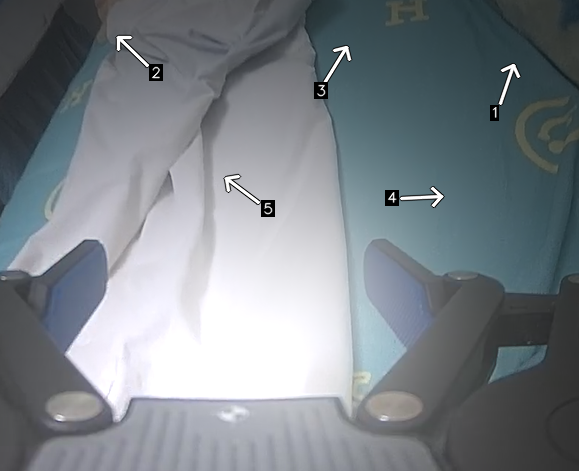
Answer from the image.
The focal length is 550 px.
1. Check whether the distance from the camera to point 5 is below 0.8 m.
Yes
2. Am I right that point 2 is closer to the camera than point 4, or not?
No
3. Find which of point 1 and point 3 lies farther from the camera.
Point 3
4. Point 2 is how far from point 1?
Roughly 0.410 m
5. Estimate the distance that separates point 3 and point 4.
Roughly 0.203 m
